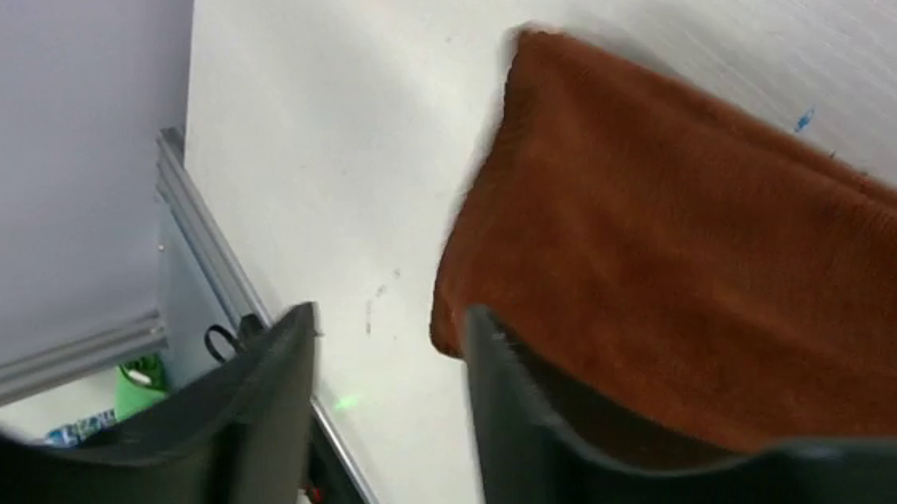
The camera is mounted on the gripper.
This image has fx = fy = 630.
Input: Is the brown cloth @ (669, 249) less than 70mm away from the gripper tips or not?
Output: no
